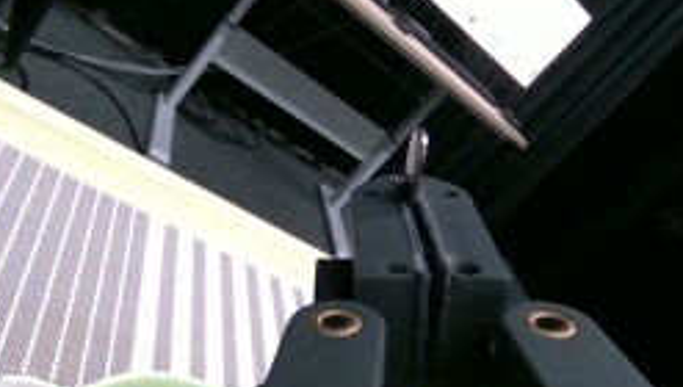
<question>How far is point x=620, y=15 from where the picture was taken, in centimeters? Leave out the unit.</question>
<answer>248.0</answer>
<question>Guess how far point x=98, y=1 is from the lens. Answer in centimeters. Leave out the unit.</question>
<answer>218.6</answer>
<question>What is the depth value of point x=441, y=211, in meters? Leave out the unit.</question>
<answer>0.098</answer>
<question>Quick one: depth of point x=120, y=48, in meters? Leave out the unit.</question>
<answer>2.222</answer>
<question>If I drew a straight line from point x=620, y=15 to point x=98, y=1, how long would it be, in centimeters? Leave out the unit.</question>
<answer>208.0</answer>
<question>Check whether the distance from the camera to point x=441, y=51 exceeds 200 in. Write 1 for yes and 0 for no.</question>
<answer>0</answer>
